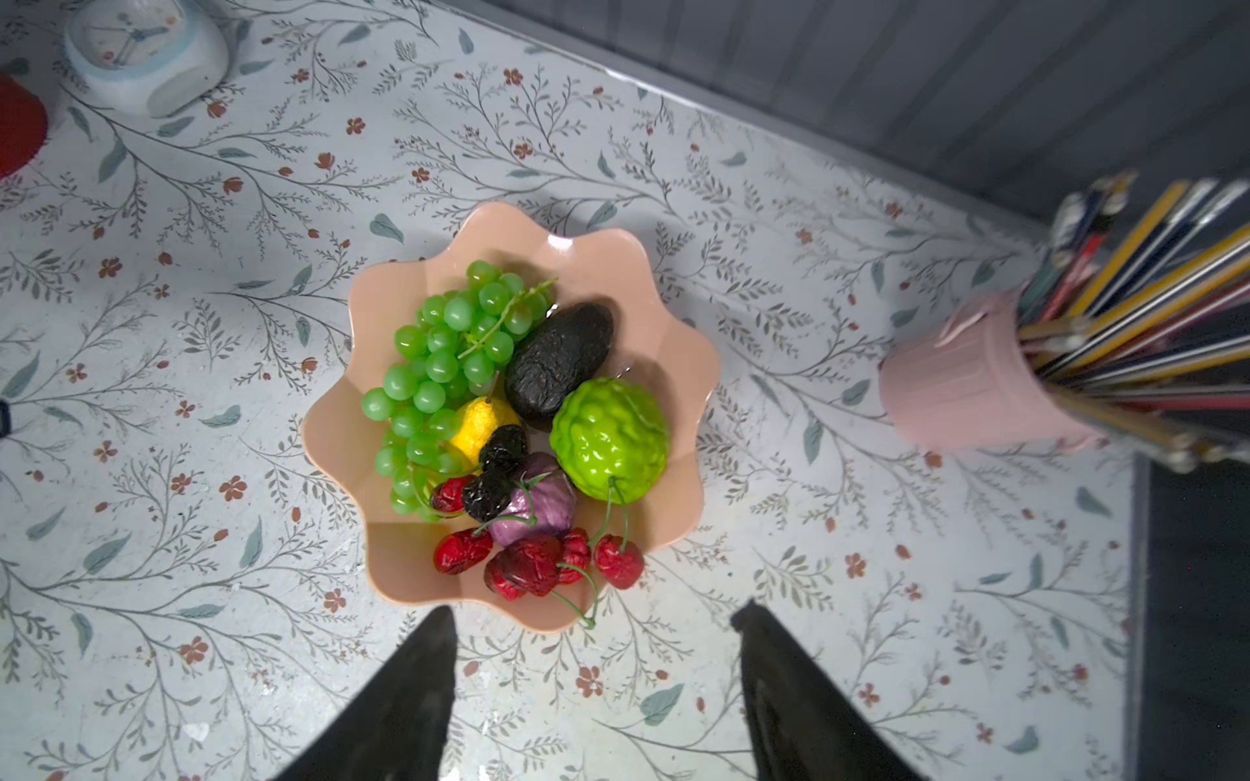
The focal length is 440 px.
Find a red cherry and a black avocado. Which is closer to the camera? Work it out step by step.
Red cherry: at (462, 548), depth ≈ 25.0 cm
Black avocado: at (562, 353), depth ≈ 28.7 cm
Compare the depths: 25.0 < 28.7
Answer: red cherry
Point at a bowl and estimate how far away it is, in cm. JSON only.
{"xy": [661, 353], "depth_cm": 30.6}
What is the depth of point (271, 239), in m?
0.353
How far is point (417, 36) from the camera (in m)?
0.409
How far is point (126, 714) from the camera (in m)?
0.273
